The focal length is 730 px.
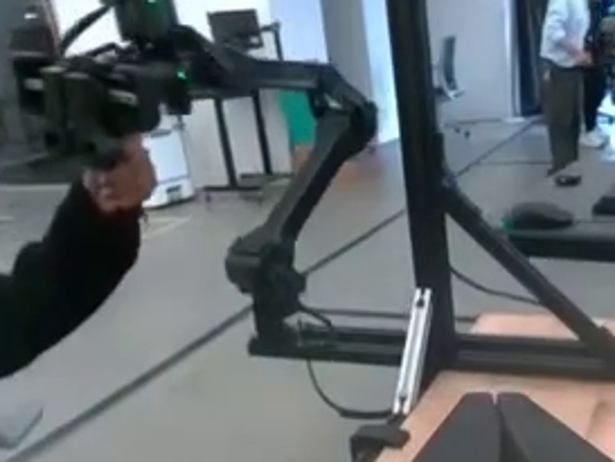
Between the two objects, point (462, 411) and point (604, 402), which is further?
point (604, 402)

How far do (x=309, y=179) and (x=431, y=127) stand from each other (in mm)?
192

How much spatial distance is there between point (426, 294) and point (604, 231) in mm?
429

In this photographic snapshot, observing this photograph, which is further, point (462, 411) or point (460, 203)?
point (460, 203)

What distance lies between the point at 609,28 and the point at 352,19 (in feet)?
19.133

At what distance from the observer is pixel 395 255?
3905 millimetres

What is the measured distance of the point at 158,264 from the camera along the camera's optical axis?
172.28 inches

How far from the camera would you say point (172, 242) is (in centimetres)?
485.6

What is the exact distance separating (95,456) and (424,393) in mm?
1833

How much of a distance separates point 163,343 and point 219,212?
2.184 meters

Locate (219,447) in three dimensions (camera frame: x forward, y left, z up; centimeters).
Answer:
(232.4, 26.7, -68.3)

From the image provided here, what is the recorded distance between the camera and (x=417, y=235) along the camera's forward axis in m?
0.839

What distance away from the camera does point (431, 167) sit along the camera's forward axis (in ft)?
2.659

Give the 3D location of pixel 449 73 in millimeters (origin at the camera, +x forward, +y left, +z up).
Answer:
(5552, -1098, 1197)

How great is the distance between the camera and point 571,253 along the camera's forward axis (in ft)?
3.681

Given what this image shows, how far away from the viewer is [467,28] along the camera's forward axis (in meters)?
5.463

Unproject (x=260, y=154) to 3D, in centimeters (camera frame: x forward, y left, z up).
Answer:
(541.7, 30.6, 53.8)

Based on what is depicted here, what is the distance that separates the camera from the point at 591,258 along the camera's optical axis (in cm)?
110.8

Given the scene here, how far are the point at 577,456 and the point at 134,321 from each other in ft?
11.753

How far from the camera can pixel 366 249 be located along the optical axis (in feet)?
13.313
